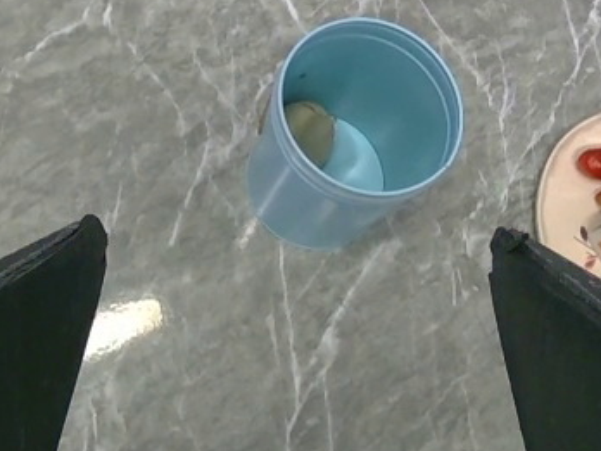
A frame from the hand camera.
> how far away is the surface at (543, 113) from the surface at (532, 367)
48.8 centimetres
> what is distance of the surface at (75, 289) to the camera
13.7 centimetres
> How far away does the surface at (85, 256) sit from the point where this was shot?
14.1 centimetres
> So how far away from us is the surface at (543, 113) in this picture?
56.4 centimetres
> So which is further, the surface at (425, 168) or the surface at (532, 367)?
the surface at (425, 168)
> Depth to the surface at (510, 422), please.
50.2 centimetres
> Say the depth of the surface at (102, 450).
45.0 centimetres
